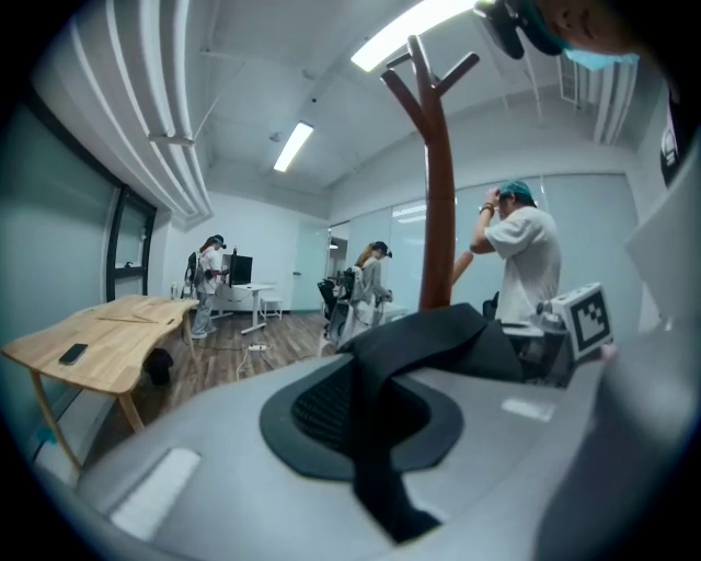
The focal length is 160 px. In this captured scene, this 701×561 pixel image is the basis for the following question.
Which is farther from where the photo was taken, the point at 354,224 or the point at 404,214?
the point at 354,224

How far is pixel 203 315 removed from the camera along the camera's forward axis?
6.578 ft

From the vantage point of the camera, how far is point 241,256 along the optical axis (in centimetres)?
259.8

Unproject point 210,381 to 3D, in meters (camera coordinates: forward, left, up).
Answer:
(1.191, 1.412, -1.058)

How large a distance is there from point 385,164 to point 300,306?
3.931m

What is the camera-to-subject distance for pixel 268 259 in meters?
3.682

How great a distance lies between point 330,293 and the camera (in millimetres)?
2844

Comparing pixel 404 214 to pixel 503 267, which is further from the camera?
pixel 404 214

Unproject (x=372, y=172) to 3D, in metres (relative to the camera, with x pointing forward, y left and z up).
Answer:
(3.345, -0.481, 2.347)

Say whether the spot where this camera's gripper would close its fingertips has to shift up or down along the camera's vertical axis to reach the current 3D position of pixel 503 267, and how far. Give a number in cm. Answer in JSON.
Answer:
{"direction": "up", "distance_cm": 15.6}

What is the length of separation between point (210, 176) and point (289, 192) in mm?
1949

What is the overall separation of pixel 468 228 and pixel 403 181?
152.6cm

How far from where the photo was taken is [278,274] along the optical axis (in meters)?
3.845

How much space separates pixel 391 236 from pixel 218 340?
11.022 feet

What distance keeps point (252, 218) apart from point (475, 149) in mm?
4458

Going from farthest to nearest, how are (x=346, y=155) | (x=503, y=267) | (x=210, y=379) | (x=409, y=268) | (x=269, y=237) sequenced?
(x=269, y=237) → (x=346, y=155) → (x=409, y=268) → (x=503, y=267) → (x=210, y=379)

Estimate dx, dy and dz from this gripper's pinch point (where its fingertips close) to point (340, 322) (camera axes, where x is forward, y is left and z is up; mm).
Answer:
(1812, 144, -495)

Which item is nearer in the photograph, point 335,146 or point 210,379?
point 210,379

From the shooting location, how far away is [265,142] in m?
2.486

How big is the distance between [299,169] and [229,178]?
65.86 inches

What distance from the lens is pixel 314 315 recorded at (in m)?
4.321

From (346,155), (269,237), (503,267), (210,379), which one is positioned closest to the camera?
(210,379)

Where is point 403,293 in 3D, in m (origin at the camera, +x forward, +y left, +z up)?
(2.597, -0.843, -0.266)

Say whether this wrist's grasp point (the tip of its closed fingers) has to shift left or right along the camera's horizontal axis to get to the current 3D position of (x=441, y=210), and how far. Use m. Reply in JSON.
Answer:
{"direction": "right", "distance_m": 0.083}

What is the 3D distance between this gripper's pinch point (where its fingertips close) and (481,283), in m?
2.260

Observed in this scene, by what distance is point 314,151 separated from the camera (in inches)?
114.14

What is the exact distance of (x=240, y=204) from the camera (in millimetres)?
3190
